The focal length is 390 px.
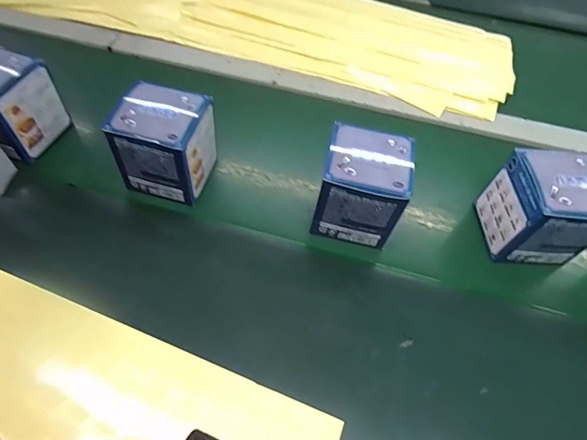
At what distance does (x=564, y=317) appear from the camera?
1.404 feet

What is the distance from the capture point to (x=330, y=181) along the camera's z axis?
359 mm

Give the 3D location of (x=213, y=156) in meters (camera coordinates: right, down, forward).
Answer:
(-0.094, -0.075, 0.459)

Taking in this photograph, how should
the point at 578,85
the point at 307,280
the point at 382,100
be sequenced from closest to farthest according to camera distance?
the point at 307,280, the point at 382,100, the point at 578,85

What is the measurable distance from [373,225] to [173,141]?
0.693ft

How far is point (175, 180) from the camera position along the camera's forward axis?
40.2cm

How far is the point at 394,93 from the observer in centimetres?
57.5

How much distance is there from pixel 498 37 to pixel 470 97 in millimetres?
180

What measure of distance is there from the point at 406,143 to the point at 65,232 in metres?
0.375

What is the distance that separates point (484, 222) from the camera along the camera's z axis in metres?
0.450

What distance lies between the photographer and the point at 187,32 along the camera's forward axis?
2.076ft

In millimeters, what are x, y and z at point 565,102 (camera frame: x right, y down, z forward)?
(613, -267, 925)

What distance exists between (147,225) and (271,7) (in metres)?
0.468

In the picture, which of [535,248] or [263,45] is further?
[263,45]

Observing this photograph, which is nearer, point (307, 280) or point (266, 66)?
point (307, 280)

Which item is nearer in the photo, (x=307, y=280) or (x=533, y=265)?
(x=307, y=280)

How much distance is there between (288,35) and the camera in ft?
2.110

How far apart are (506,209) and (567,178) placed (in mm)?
58

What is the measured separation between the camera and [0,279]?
1.264 ft

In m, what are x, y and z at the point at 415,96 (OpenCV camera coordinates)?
(0.172, -0.175, 0.569)

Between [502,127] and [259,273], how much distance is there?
0.392m

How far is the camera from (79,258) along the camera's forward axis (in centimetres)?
42.3

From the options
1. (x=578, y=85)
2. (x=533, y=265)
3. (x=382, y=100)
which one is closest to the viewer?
(x=533, y=265)
